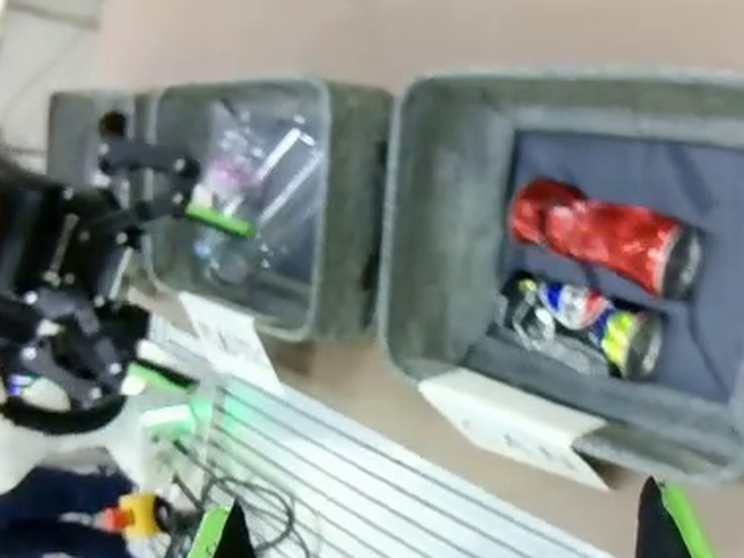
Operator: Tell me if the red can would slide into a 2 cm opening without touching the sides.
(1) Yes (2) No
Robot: 2
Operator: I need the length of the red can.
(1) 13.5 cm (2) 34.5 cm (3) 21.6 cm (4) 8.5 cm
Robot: 1
